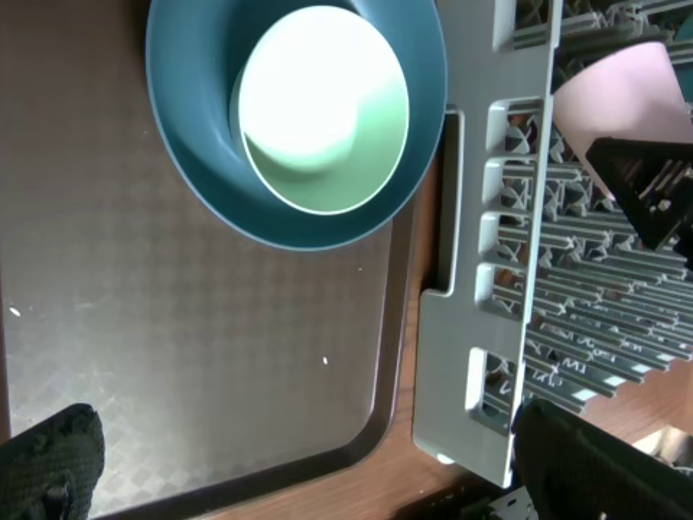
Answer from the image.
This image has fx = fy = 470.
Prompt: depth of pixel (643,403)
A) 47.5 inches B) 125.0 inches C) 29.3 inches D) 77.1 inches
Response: C

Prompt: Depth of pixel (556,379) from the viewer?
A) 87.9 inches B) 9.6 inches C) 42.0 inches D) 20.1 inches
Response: D

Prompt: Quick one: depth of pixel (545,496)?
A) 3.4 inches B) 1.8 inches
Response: A

